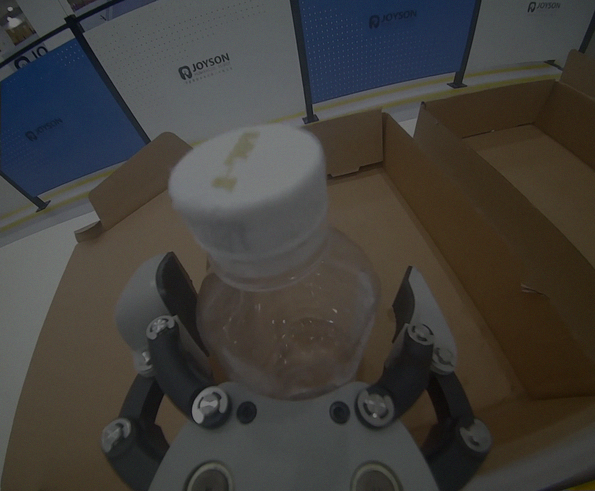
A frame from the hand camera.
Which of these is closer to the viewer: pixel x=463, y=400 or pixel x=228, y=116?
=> pixel x=463, y=400
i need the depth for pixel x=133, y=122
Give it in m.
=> 1.86
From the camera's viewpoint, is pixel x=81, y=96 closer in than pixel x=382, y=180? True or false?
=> False.
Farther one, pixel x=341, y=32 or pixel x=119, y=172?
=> pixel x=341, y=32
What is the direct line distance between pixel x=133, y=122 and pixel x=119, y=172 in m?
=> 2.24
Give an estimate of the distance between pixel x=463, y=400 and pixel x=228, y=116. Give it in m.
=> 2.41
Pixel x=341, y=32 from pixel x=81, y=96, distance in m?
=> 2.12
